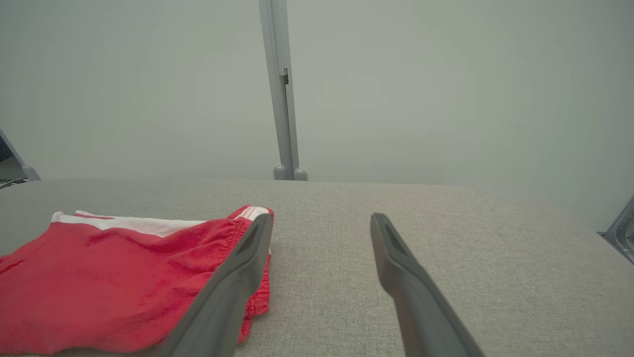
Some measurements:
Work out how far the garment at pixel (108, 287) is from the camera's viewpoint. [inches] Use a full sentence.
Along the camera's viewing axis, the garment at pixel (108, 287) is 8.2 in out.
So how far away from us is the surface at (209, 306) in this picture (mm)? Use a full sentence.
The surface at (209, 306) has a depth from the camera of 63 mm.
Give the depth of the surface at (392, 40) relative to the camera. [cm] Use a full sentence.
The surface at (392, 40) lies at roughly 51.8 cm from the camera.
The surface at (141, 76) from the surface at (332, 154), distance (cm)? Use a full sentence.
A straight line from the surface at (141, 76) to the surface at (332, 154) would be 55.0 cm long.
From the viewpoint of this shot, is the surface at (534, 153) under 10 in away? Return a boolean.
false
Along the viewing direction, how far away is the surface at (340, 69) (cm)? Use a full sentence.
Seen from the camera, the surface at (340, 69) lies at a depth of 56.4 cm.
